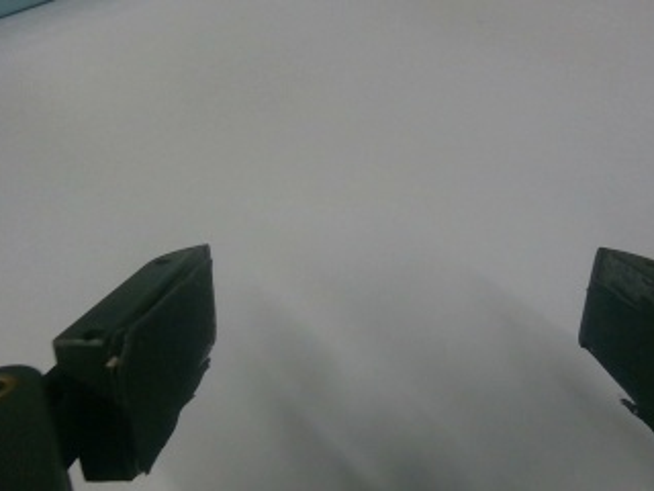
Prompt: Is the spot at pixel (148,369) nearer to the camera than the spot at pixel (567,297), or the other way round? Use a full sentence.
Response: The spot at pixel (567,297) and the spot at pixel (148,369) differ in depth, and the closer of them is the spot at pixel (148,369).

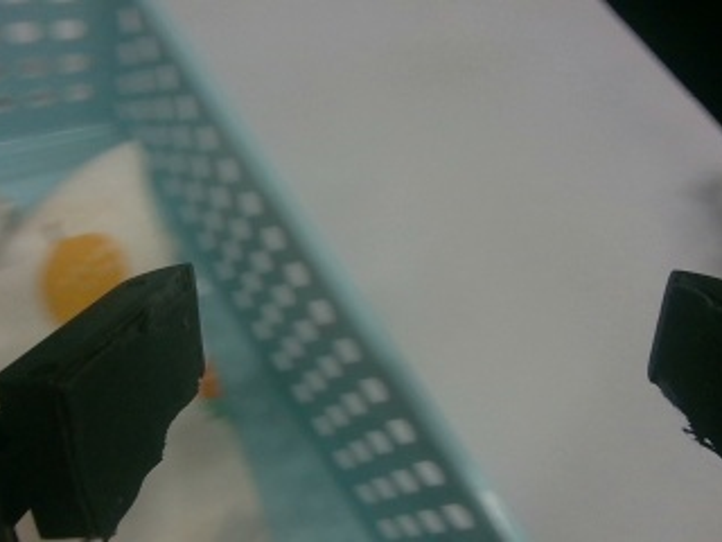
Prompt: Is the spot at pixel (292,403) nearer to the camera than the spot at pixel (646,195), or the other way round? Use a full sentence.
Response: The spot at pixel (646,195) and the spot at pixel (292,403) differ in depth, and the closer of them is the spot at pixel (292,403).

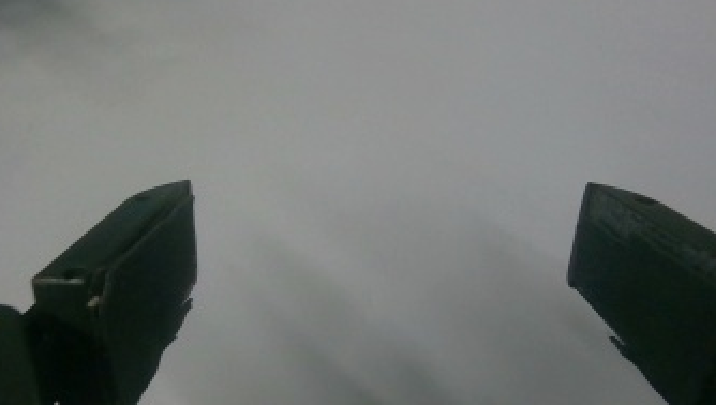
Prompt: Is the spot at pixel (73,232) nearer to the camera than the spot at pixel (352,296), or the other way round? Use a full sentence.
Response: The spot at pixel (352,296) and the spot at pixel (73,232) differ in depth, and the closer of them is the spot at pixel (352,296).

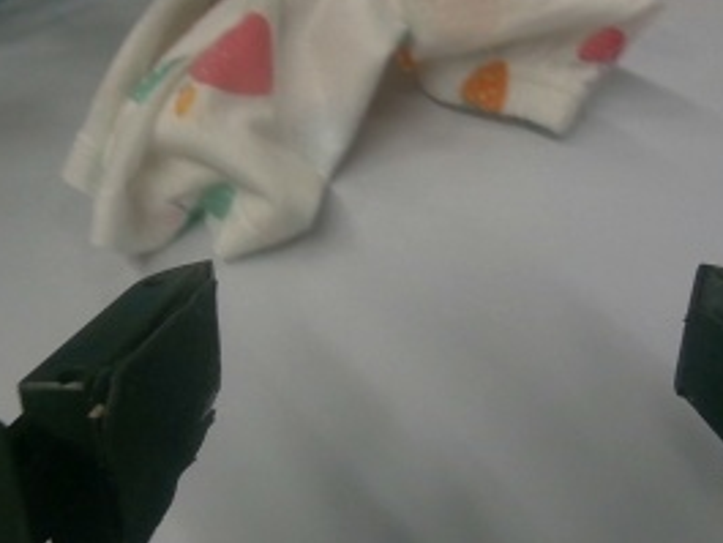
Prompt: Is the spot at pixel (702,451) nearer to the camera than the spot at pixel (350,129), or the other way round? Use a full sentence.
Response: The spot at pixel (350,129) and the spot at pixel (702,451) differ in depth, and the closer of them is the spot at pixel (702,451).

